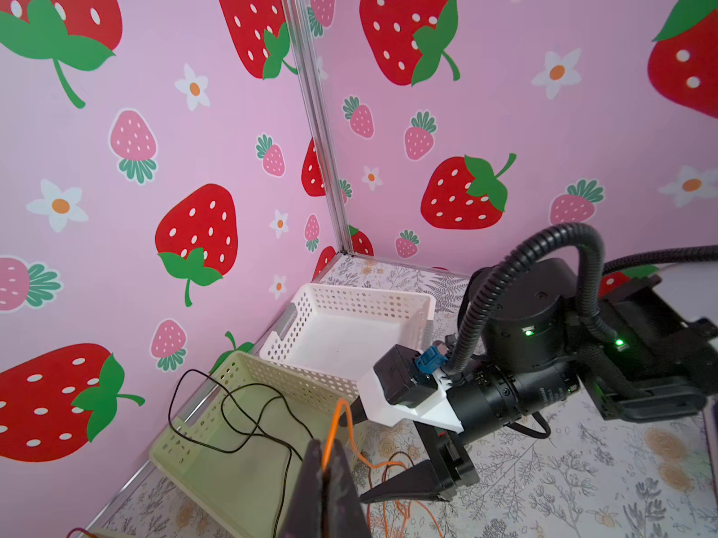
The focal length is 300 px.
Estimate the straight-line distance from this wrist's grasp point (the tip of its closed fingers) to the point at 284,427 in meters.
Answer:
0.489

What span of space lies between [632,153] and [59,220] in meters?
0.854

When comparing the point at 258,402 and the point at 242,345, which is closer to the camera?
the point at 258,402

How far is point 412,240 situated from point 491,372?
1.950 ft

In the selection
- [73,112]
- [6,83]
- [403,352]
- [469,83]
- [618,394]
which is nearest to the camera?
[403,352]

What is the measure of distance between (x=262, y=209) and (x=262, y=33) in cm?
32.1

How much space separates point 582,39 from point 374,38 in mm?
334

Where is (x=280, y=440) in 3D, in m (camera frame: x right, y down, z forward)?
(-0.136, 0.275, 0.491)

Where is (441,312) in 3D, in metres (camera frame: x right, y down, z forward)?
(0.172, 0.090, 0.672)

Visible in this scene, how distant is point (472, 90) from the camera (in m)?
0.580

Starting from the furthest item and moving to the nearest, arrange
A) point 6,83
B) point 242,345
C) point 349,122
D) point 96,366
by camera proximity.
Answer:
point 349,122, point 242,345, point 96,366, point 6,83

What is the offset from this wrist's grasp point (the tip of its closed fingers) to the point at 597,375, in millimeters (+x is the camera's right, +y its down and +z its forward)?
(186, 20, 151)

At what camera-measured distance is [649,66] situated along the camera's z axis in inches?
18.55

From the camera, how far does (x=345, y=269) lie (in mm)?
850

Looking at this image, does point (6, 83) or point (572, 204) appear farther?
point (572, 204)

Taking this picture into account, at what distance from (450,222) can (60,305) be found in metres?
0.752

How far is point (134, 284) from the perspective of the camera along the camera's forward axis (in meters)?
0.463

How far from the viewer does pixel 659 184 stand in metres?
0.539

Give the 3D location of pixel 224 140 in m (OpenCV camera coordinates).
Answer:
(-0.262, -0.231, 0.563)

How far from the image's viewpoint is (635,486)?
40.6cm

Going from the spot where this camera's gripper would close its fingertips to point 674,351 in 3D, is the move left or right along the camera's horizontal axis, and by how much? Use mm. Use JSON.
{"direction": "right", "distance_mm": 217}

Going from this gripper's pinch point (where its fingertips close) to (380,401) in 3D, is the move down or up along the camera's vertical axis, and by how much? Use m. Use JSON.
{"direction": "down", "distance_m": 0.030}

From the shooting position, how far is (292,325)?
0.641 metres

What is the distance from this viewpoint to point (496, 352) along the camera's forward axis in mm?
240

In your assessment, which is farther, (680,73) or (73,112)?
(680,73)

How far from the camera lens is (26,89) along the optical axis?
12.92 inches

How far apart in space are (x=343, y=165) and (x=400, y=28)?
304 mm
